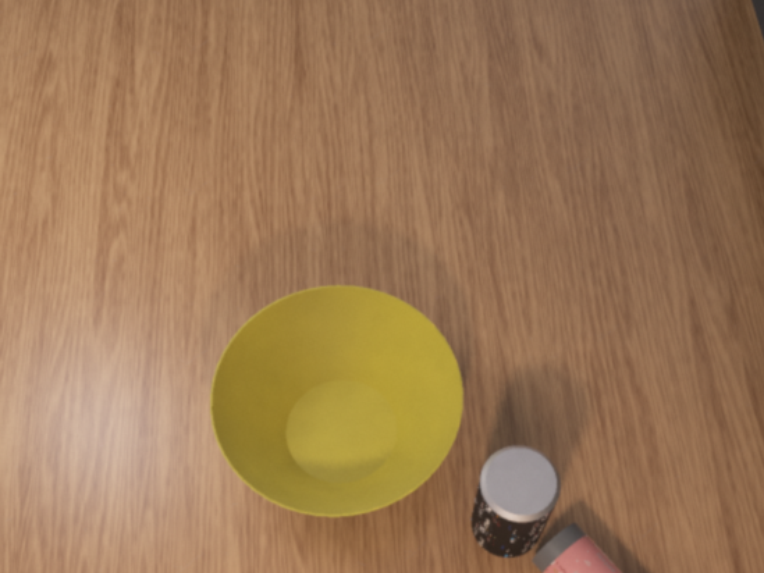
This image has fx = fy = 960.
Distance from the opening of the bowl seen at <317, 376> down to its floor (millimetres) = 85
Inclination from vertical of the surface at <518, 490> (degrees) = 90
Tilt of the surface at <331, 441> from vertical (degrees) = 90
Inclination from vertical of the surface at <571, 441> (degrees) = 90
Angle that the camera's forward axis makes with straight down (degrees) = 31
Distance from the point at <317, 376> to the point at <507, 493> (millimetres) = 256
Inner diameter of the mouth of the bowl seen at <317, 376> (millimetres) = 222
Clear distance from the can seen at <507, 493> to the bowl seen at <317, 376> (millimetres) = 36
